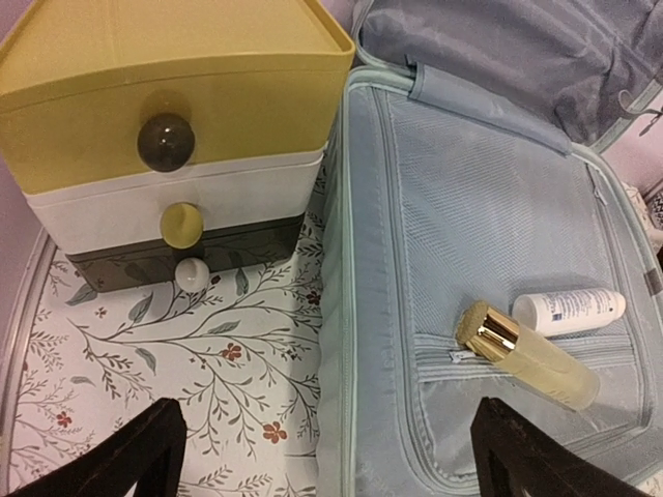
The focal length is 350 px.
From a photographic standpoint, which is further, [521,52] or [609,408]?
[521,52]

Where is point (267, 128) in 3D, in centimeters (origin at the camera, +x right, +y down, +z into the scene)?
(-3.3, -6.3, 18.4)

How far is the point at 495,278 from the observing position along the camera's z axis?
0.319 metres

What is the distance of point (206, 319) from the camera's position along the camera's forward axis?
0.289 meters

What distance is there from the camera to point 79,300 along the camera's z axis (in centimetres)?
26.4

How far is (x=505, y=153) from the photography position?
36.6 cm

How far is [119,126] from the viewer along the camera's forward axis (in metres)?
0.145

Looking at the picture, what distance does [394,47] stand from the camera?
0.386 meters

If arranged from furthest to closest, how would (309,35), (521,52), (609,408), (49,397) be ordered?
(521,52)
(609,408)
(49,397)
(309,35)

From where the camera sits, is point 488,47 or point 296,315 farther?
point 488,47

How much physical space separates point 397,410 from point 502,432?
0.129 meters

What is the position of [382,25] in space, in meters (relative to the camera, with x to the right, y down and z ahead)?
(0.070, -0.280, 0.389)

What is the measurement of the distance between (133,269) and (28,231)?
0.529 ft

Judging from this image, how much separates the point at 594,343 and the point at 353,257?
301mm

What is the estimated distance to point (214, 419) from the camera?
248 mm

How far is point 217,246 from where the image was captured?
27.2 centimetres

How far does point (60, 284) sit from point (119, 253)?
108mm

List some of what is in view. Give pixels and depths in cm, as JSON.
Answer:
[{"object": "white tube", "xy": [570, 309], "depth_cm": 28.1}, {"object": "yellow-topped drawer box", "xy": [166, 124], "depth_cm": 14.7}, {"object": "gold-capped bottle", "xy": [528, 357], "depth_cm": 25.1}]
